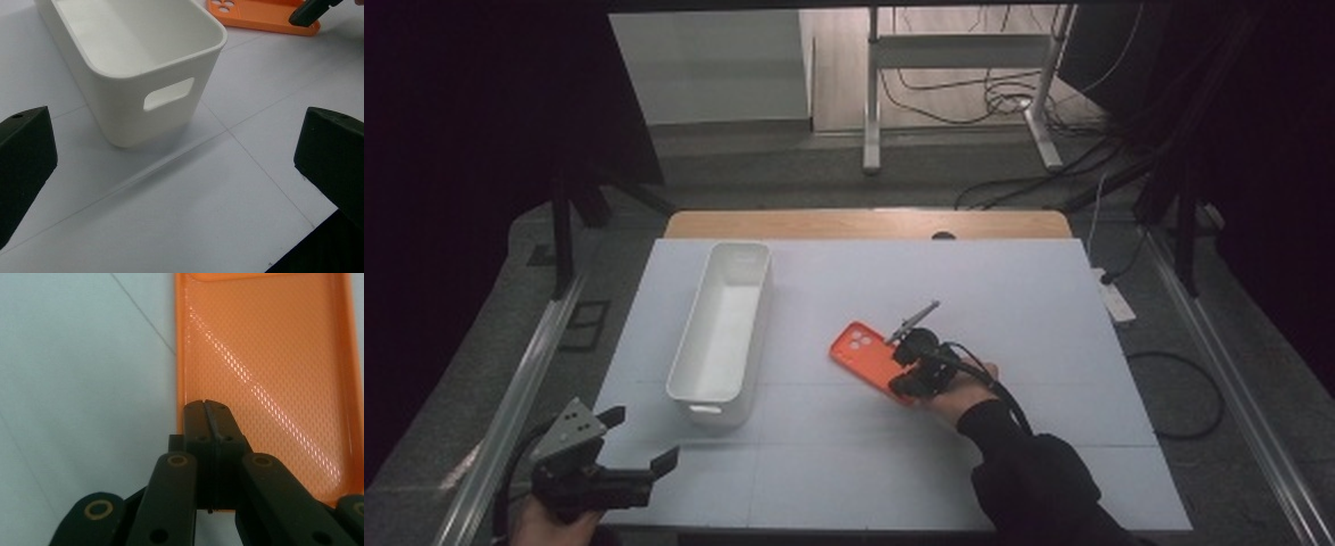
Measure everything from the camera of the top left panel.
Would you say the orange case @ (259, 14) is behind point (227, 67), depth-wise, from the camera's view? Yes.
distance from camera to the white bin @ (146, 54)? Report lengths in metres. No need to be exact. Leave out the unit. 0.28
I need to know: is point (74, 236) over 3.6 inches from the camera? Yes.
